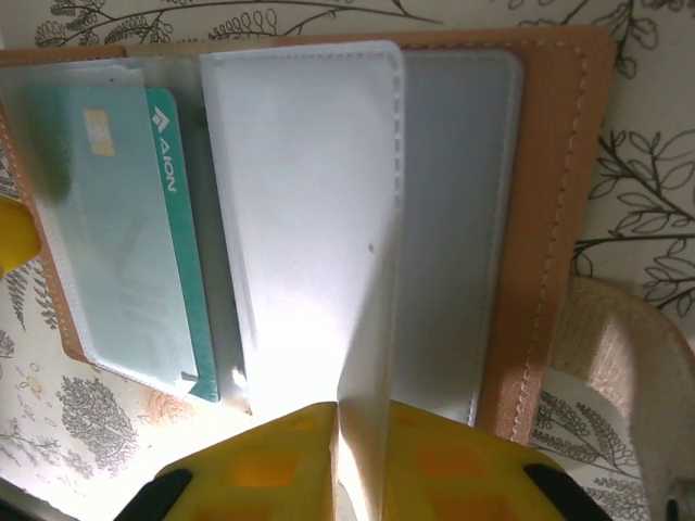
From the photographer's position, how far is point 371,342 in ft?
0.307

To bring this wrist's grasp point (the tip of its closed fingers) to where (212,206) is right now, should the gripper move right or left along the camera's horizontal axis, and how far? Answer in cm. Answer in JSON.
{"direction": "left", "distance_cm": 3.4}

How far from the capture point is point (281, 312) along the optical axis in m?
0.103

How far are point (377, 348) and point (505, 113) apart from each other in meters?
0.053

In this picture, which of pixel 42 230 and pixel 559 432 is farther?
pixel 42 230

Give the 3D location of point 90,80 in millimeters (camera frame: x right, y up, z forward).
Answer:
(-61, 42, 98)

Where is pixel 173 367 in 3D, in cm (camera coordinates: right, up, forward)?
(-5.3, -3.2, 12.5)

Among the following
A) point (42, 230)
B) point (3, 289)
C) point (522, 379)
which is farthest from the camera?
point (3, 289)

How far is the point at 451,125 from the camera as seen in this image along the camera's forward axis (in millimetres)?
72

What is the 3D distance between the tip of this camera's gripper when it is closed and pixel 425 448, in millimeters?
26

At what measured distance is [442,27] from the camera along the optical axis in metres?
0.074

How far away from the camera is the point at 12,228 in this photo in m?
0.117

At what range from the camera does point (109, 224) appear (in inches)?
4.48

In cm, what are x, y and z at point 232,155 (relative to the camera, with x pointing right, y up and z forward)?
(-2.5, 2.2, 9.1)

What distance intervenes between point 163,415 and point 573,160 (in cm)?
16.1

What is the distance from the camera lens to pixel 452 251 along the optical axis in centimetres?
8.1

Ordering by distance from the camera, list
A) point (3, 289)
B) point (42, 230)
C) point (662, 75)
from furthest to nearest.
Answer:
1. point (3, 289)
2. point (42, 230)
3. point (662, 75)

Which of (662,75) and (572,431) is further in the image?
(572,431)

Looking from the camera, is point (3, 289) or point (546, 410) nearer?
point (546, 410)

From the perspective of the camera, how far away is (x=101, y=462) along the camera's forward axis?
0.202 m

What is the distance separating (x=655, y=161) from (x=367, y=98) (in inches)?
1.92

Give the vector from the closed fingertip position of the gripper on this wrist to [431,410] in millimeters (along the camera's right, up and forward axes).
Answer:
(18, 1, 5)

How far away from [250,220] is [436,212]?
4.2 cm

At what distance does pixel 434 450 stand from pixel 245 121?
71 mm

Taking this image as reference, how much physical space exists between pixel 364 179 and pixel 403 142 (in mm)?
10

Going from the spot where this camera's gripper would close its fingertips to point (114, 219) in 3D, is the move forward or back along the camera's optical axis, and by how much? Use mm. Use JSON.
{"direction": "forward", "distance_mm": 18}

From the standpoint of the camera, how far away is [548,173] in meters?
0.070
